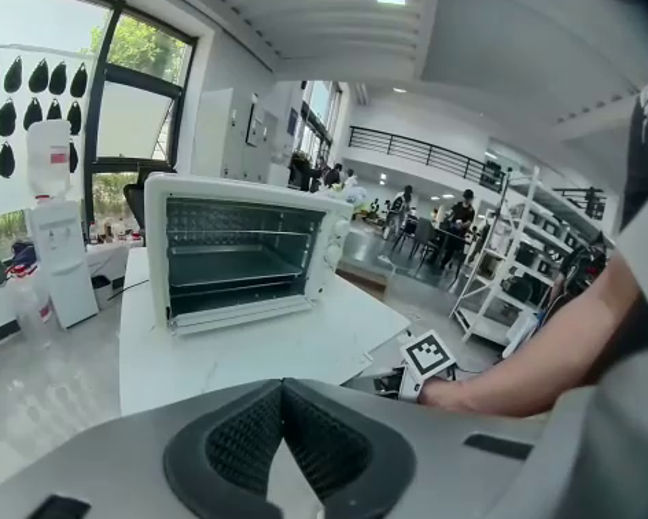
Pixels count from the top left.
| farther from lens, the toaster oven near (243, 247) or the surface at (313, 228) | the toaster oven near (243, 247) |
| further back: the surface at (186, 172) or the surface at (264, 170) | the surface at (264, 170) |
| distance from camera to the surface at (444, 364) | 0.3 m |
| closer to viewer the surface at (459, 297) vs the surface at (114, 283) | the surface at (114, 283) |
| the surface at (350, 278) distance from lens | 2.6 m |
